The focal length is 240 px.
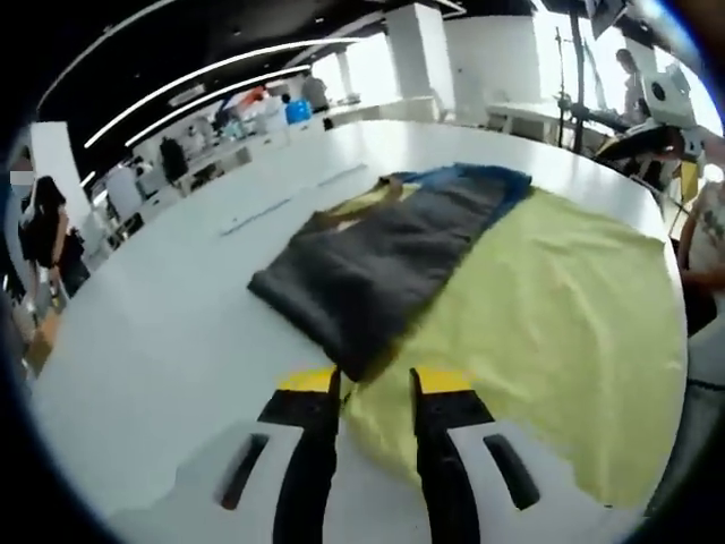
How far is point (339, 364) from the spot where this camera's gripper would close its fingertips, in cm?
3.0

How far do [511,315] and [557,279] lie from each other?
6.4 cm

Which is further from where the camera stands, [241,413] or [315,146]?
[315,146]

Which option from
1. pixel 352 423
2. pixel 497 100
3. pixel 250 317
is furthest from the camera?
pixel 497 100

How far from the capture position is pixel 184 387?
0.138 metres

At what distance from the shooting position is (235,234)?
0.316m

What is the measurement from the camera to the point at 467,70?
2.980m

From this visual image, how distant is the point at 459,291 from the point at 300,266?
140mm

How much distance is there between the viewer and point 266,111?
1.783 meters

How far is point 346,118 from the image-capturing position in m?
2.521

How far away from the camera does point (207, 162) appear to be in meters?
1.653

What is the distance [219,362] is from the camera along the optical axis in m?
0.157

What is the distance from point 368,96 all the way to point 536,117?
4289 mm

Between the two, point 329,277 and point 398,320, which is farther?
point 329,277

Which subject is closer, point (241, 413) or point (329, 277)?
point (241, 413)

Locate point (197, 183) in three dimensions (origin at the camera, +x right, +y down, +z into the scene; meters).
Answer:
(-3.334, -1.616, 3.474)

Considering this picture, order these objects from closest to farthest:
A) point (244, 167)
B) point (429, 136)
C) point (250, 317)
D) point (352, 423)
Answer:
point (352, 423), point (250, 317), point (429, 136), point (244, 167)

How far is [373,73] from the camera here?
3.947 m

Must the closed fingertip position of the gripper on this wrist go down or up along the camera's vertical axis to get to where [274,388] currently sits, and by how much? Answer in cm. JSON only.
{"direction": "down", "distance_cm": 3.1}

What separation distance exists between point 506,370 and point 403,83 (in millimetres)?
4459

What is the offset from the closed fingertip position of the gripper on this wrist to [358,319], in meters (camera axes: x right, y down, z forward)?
(-0.007, -0.016, 0.037)

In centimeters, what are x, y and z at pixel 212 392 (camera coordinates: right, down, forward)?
(-12.3, 9.6, 13.6)

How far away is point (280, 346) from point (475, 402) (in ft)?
0.460

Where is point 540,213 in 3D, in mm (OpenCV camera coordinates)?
(200, -65, 230)

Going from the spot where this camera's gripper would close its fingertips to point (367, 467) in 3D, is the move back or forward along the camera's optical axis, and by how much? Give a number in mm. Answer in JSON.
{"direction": "back", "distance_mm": 24}

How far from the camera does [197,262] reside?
279 millimetres

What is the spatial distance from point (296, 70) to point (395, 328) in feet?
23.248
